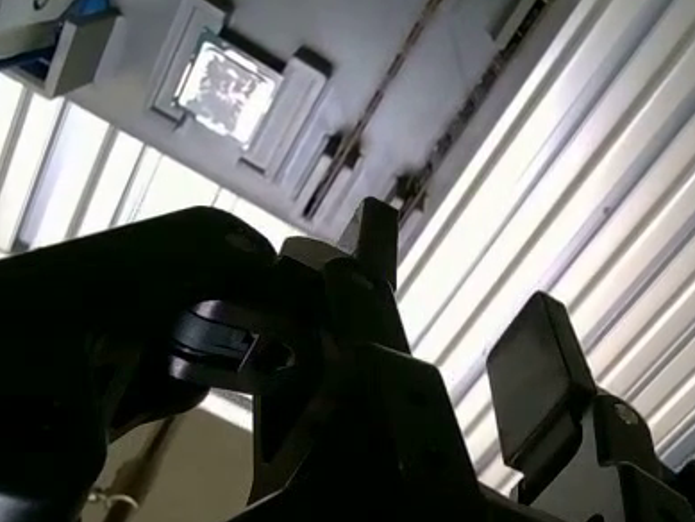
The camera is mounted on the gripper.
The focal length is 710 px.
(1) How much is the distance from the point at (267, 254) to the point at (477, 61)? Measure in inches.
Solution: 8.6 inches
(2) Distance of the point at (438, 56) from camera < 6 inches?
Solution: no
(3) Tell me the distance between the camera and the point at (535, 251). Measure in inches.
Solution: 13.4 inches
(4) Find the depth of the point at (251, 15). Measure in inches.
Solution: 12.0 inches
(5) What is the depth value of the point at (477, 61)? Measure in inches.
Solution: 11.8 inches
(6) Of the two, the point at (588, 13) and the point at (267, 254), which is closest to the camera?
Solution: the point at (267, 254)
